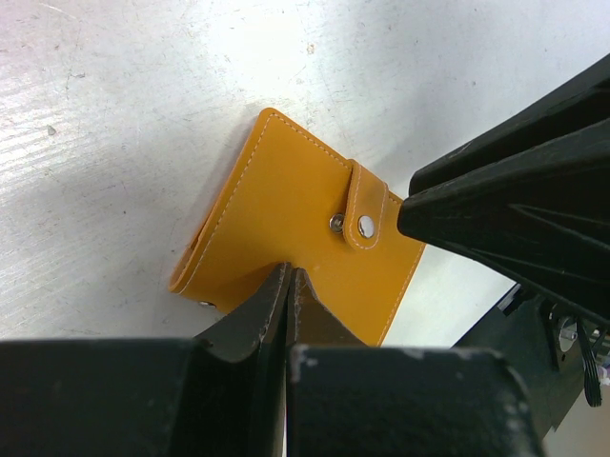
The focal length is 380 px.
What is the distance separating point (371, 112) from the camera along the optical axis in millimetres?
184

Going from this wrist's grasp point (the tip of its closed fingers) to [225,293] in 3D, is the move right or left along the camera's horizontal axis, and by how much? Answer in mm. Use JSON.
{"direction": "left", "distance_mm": 24}

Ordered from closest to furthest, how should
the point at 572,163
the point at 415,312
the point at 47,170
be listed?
the point at 572,163 → the point at 47,170 → the point at 415,312

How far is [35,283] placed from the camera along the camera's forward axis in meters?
0.119

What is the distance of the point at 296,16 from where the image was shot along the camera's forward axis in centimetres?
15.7

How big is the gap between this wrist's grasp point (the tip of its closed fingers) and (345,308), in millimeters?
36

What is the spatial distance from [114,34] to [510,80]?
234 millimetres

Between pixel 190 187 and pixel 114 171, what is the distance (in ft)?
0.086

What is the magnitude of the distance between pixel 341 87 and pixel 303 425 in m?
0.167

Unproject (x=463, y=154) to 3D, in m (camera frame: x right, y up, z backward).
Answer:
(0.053, 0.026, -0.123)

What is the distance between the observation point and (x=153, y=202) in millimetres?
135

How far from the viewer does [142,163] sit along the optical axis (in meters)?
0.132

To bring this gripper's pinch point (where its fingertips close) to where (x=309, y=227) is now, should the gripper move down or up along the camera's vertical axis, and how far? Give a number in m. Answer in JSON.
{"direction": "up", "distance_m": 0.019}

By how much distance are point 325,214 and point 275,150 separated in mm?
34

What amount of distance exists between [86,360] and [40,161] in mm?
110

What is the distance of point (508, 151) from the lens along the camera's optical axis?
0.117 meters

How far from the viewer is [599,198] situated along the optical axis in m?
0.093

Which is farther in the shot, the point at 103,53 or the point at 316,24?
the point at 316,24

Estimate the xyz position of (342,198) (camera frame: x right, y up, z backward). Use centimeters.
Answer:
(1.7, 1.5, -16.0)

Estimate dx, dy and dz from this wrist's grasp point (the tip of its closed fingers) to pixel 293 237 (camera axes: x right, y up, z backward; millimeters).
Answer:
(1, 15, -2)

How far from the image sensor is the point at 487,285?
0.253m

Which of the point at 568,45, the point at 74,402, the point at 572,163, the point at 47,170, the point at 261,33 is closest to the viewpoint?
the point at 74,402

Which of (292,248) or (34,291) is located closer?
(34,291)

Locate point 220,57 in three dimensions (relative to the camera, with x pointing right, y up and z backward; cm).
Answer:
(-3.2, 6.7, -14.2)

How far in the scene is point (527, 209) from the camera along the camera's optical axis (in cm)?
10.4

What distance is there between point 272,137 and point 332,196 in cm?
3.5

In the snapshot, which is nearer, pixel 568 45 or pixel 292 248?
pixel 292 248
